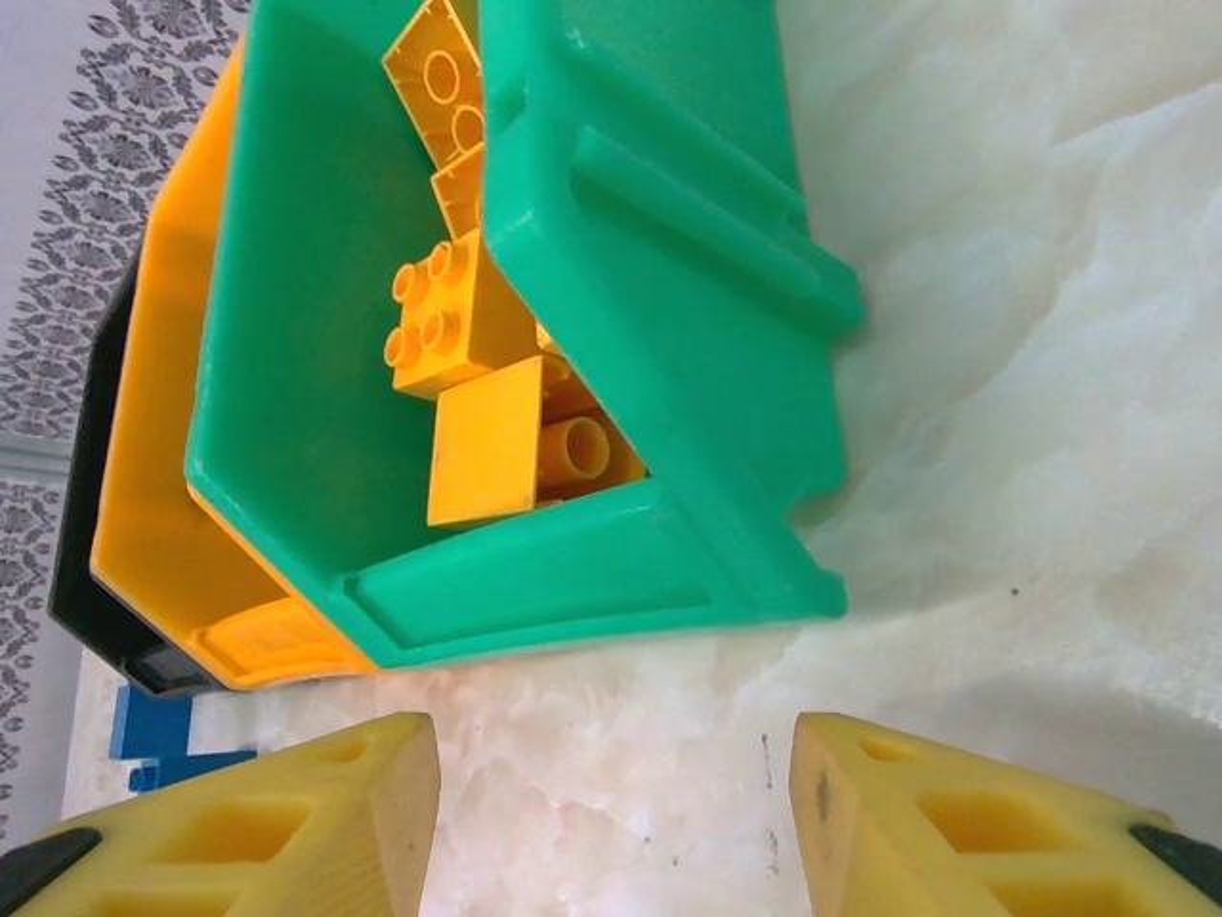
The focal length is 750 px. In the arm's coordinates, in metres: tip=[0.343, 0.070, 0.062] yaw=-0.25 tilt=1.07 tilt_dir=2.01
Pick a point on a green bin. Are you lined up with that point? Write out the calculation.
Green bin: at (650, 211)
Where the gripper would land if lowered vertically: (848, 734)
Offset right in the picture ≈ 0.019 m (measured parallel to the ground, though from here the point appears left of the landing spot)
Offset up in the picture ≈ 0.062 m
Picture right, in the arm's axes = (cos(yaw), sin(yaw)) = (cos(-0.25), sin(-0.25)) = (0.969, -0.247)
Picture up, in the arm's axes = (-sin(yaw), cos(yaw)) = (0.247, 0.969)
Move = offset right · picture right + offset up · picture up = 0.019 · (0.969, -0.247) + 0.062 · (0.247, 0.969) = (0.034, 0.055) m
New position = tip + move = (0.343, 0.070) + (0.034, 0.055) = (0.377, 0.125) m
Distance to move = √(0.034² + 0.055²) = 0.065 m
Lined up (within 0.02 m)? 0.065 ≥ 0.02, so no
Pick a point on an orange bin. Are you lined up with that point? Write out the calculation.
Orange bin: at (163, 440)
Where the gripper would land if lowered vertically: (848, 734)
Offset right in the picture ≈ -0.215 m
Offset up in the picture ≈ 0.092 m
Picture right, in the arm's axes = (cos(yaw), sin(yaw)) = (cos(-0.25), sin(-0.25)) = (0.969, -0.247)
Picture up, in the arm's axes = (-sin(yaw), cos(yaw)) = (0.247, 0.969)
Move = offset right · picture right + offset up · picture up = -0.215 · (0.969, -0.247) + 0.092 · (0.247, 0.969) = (-0.186, 0.142) m
New position = tip + move = (0.343, 0.070) + (-0.186, 0.142) = (0.157, 0.212) m
Distance to move = √((-0.186)² + 0.142²) = 0.234 m
Lined up (within 0.02 m)? 0.234 ≥ 0.02, so no
